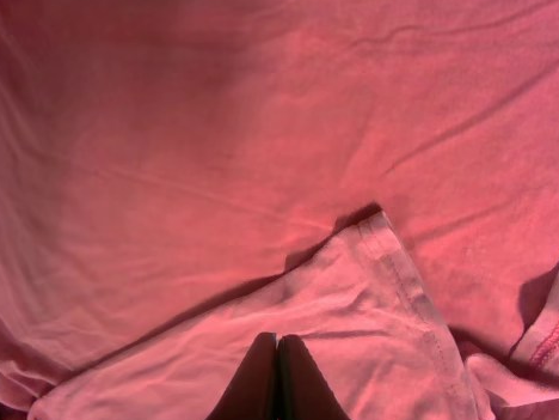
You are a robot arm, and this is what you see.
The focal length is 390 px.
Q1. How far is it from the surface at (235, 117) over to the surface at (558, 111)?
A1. They're about 16.2 centimetres apart.

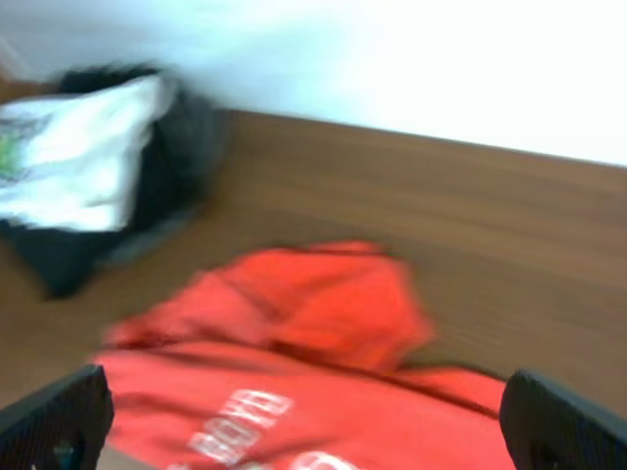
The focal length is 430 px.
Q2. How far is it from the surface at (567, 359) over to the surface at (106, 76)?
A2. They're about 67.9 centimetres apart.

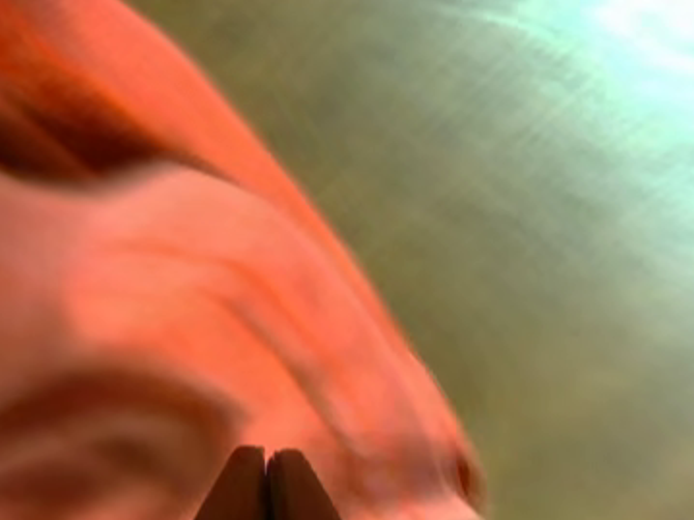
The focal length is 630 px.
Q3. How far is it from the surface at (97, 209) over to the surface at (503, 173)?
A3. They're about 5.3 centimetres apart.

